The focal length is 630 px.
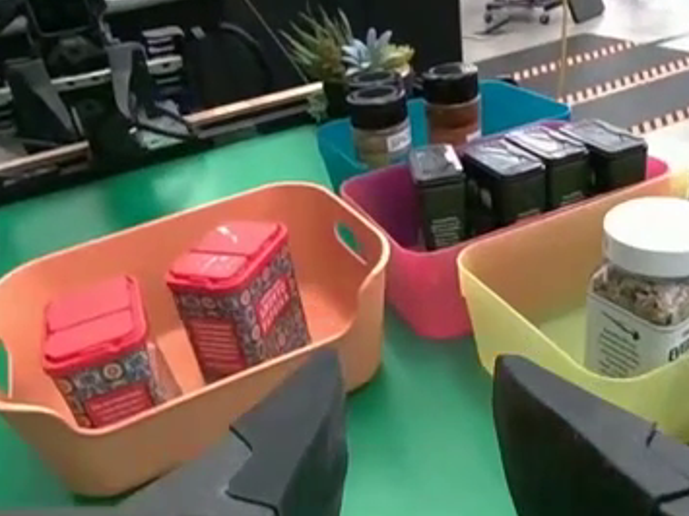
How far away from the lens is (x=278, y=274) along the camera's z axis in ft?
1.14

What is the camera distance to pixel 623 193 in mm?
361

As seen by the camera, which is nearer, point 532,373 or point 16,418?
point 532,373

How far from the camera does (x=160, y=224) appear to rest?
15.42 inches

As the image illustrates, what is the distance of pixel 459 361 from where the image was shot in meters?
0.36

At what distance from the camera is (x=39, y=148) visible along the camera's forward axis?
82.0 centimetres

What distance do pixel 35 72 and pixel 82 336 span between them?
308mm

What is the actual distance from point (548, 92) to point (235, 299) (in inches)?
132.51

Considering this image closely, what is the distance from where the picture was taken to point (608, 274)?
261 mm

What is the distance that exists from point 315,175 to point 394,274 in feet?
0.97

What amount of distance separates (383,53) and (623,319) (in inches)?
18.64

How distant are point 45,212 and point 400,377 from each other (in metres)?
0.48

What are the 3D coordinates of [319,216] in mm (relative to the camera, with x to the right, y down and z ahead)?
(-16, -26, 405)

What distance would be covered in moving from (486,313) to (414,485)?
9.0 cm

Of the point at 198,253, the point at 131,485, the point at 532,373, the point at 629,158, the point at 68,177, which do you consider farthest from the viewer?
the point at 68,177

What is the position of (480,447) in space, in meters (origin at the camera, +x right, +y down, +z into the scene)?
(0.066, 0.092, 0.303)

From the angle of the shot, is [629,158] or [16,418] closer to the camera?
[16,418]

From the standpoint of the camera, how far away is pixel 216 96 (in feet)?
4.79

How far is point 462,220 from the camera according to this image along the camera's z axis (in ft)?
1.28

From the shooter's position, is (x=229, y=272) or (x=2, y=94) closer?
(x=229, y=272)

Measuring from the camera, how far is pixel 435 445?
1.013 feet

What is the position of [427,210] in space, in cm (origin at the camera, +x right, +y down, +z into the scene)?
(5.2, -2.9, 39.0)

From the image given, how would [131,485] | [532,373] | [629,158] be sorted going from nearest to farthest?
[532,373] < [131,485] < [629,158]
